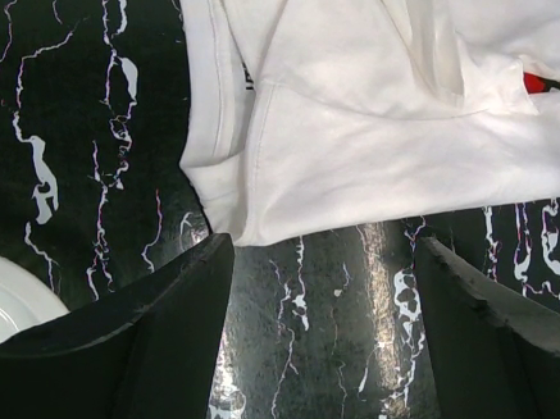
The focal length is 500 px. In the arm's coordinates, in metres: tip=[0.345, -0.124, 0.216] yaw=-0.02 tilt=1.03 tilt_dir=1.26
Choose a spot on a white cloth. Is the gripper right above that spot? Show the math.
White cloth: at (383, 41)
Going straight down, the gripper lands at: (191, 241)
Offset right in the image ≈ 0.136 m
Offset up in the image ≈ 0.156 m
Image right, in the arm's axes = (cos(yaw), sin(yaw)) = (cos(-0.02), sin(-0.02)) = (1.000, -0.020)
Image up, in the arm's axes = (-sin(yaw), cos(yaw)) = (0.020, 1.000)
Move = offset right × image right + offset up × image up = 0.136 × (1.000, -0.020) + 0.156 × (0.020, 1.000) = (0.139, 0.153) m
Goal = tip + move = (0.345, -0.124) + (0.139, 0.153) = (0.484, 0.029) m
Distance to move = √(0.139² + 0.153²) = 0.207 m
Lined up (within 0.02 m)? 0.207 ≥ 0.02, so no
